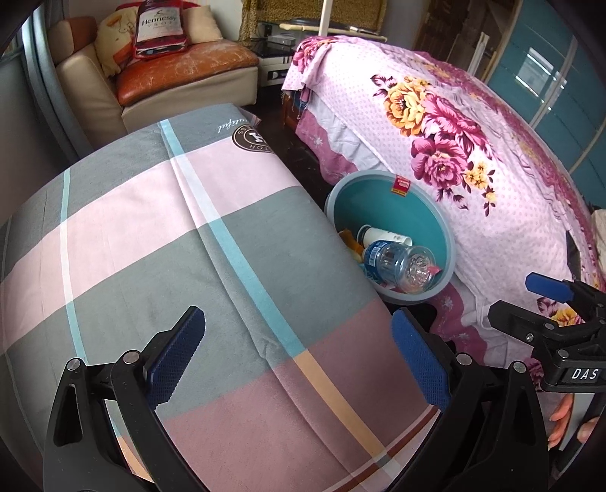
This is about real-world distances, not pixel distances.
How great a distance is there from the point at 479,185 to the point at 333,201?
0.285m

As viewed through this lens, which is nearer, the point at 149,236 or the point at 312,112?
the point at 149,236

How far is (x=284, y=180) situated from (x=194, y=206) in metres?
0.111

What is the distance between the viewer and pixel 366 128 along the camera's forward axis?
1.577 ft

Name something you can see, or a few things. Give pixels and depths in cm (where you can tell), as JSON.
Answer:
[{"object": "cream sofa", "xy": [182, 76], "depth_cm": 66.5}, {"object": "plaid pink-and-grey cover", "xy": [170, 246], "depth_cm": 21.7}, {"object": "bin", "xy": [447, 234], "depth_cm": 34.8}, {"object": "cup", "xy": [381, 236]}, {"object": "bottle", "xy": [401, 265], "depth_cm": 28.2}]

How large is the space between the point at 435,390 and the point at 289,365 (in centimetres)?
14.1

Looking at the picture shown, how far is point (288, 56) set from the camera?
1.048 m

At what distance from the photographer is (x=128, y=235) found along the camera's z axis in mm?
215

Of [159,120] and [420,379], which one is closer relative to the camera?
[420,379]

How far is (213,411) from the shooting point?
0.493ft

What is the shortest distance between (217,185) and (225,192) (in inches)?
0.62

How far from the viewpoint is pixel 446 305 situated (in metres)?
0.519

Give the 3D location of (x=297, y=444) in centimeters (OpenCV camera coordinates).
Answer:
(0.1, 16.9, 14.4)

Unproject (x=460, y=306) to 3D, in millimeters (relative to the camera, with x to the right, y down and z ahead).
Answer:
(408, 151, 458)

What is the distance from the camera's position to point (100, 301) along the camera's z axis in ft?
0.576

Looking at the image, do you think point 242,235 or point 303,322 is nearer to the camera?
point 303,322

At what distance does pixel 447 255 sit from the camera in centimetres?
33.3

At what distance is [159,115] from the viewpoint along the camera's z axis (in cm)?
74.0
